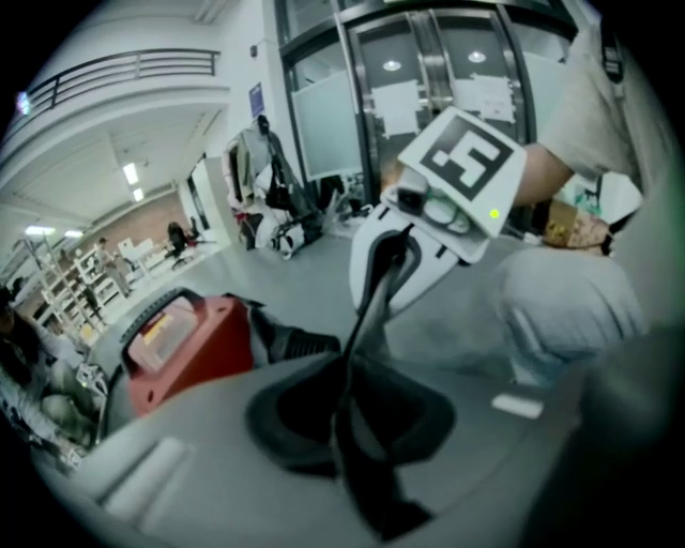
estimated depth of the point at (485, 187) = 0.08 m.
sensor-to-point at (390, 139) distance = 1.32 m.
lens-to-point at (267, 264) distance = 1.44 m.
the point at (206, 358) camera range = 0.11 m.
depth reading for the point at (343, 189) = 2.10 m.
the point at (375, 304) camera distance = 0.14 m.
